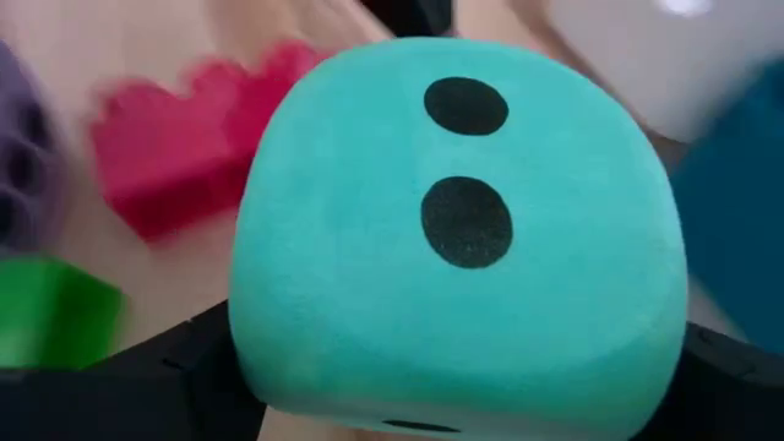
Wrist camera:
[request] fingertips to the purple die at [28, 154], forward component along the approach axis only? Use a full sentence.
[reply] Counting only the direction the gripper points, the purple die at [28, 154] is ahead of the jaw tips by 4.2 cm.
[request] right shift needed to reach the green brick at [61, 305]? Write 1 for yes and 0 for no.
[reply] 0
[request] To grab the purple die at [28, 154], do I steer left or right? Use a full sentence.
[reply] From the hand's current position, the purple die at [28, 154] is to the left.
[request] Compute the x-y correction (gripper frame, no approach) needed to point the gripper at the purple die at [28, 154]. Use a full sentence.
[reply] To line the gripper up with the purple die at [28, 154] in its own frame, it should move 13.8 cm left and 2.9 cm up.
